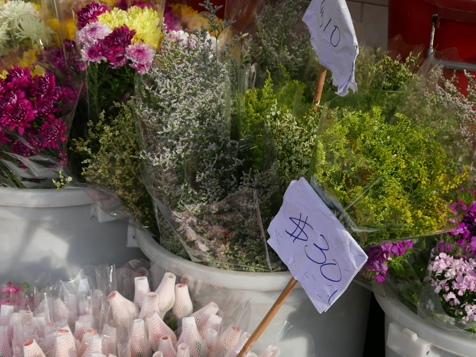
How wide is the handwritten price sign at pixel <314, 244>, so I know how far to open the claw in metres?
0.08m
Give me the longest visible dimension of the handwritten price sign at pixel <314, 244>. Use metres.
0.14m
